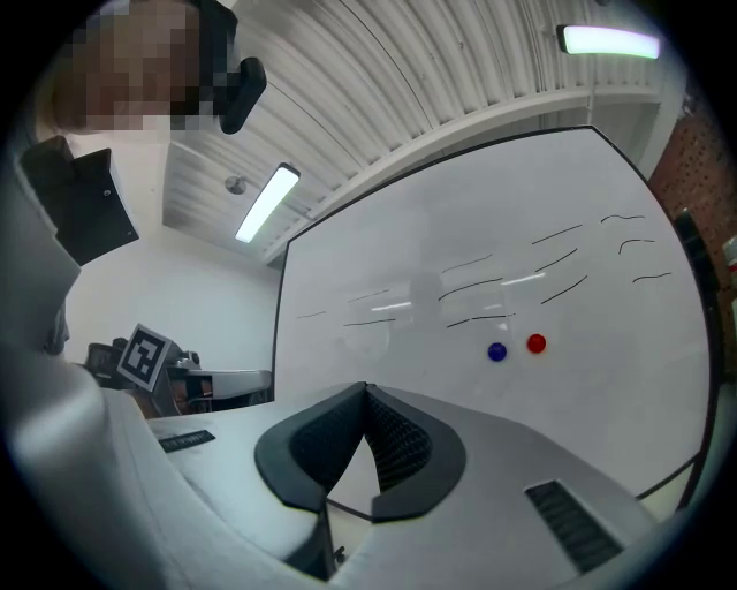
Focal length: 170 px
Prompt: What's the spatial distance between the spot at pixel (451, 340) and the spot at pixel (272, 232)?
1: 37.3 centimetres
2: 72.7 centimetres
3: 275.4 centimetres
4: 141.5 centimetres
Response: 3

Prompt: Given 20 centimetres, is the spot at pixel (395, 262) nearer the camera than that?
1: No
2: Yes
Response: 1

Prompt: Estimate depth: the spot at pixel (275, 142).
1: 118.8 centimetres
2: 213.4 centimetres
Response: 1

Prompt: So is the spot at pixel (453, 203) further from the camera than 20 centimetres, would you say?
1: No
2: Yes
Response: 2

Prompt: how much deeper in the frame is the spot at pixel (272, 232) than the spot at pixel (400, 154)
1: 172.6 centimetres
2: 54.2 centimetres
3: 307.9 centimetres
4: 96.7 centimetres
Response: 4

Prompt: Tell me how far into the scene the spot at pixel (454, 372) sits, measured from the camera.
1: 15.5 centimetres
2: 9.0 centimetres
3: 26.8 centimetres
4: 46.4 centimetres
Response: 3

